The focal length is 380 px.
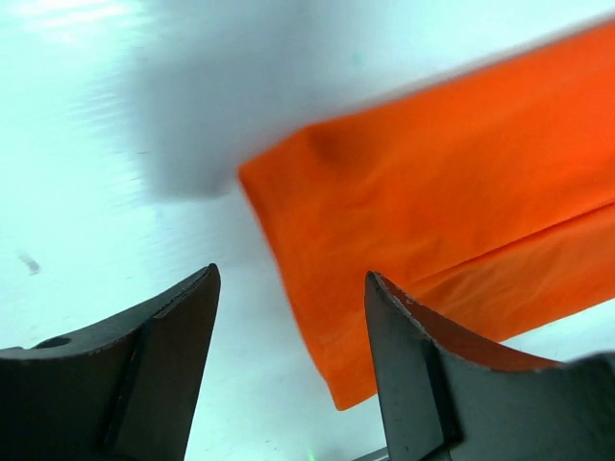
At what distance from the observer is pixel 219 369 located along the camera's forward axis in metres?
0.245

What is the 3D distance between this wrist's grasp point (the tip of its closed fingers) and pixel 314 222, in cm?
5.3

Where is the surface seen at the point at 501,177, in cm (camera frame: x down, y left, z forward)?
(-3.1, -10.9, 20.9)

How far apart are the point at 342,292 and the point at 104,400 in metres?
0.167

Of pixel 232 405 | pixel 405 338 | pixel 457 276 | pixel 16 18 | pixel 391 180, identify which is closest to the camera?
pixel 405 338

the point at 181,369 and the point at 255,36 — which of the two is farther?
the point at 255,36

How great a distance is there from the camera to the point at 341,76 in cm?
16.5

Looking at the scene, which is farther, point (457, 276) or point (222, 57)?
point (457, 276)

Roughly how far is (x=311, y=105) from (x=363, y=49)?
1.26 inches

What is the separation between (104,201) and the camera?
167mm

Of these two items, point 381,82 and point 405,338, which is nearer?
point 405,338

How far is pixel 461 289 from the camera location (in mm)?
251

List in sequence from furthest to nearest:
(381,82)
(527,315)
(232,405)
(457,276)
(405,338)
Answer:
1. (527,315)
2. (232,405)
3. (457,276)
4. (381,82)
5. (405,338)

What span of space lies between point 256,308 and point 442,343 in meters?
0.159

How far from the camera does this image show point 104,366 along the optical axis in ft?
0.221

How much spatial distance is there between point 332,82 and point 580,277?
252mm

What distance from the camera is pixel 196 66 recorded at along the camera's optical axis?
14.8 cm

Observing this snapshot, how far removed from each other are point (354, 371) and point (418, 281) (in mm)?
87

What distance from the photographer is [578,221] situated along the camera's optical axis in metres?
0.244

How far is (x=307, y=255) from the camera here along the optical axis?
8.07 inches

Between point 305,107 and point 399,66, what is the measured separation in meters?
0.047

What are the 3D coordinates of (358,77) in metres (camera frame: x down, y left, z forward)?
(-0.070, -0.024, 0.167)

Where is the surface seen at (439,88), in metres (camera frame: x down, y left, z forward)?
(-0.069, -0.064, 0.178)

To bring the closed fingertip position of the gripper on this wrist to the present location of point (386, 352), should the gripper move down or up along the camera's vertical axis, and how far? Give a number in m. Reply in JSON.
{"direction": "down", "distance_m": 0.018}

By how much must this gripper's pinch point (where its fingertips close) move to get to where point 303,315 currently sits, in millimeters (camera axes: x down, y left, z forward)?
(32, -4, 78)

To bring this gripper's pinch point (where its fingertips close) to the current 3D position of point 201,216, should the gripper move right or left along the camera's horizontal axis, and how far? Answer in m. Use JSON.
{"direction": "left", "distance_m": 0.045}

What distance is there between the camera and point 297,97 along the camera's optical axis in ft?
0.542
